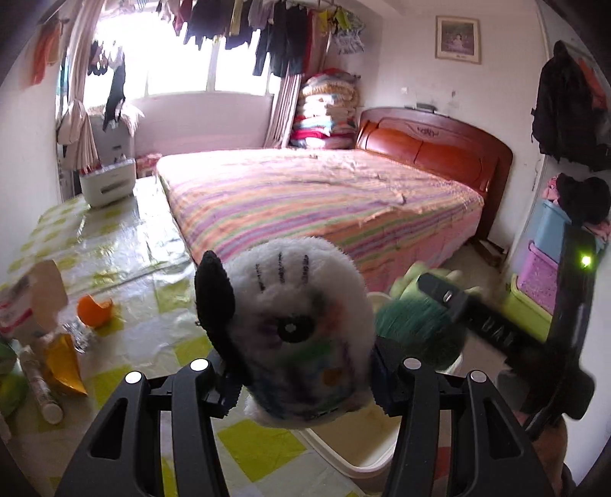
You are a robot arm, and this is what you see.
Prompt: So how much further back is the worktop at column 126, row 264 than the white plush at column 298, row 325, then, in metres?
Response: 0.248 m

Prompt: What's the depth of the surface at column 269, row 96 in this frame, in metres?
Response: 2.475 m

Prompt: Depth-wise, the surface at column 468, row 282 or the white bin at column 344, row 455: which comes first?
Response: the white bin at column 344, row 455

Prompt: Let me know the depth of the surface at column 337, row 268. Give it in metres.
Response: 0.084 m

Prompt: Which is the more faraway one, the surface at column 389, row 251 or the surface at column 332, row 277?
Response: the surface at column 389, row 251

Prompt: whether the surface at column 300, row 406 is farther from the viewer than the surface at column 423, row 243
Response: no

